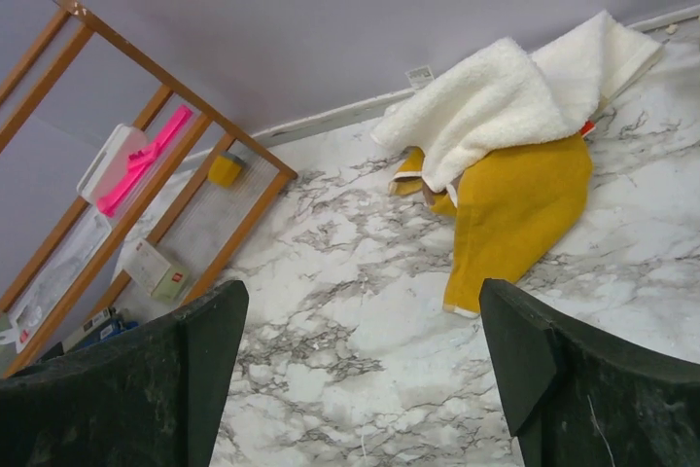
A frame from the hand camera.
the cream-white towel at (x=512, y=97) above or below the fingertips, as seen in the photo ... Above.
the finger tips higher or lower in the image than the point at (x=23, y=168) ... Lower.
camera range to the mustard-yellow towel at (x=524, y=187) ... 37.9 cm.
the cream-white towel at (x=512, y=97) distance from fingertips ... 29.0 cm.
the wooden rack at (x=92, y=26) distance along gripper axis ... 29.3 cm.
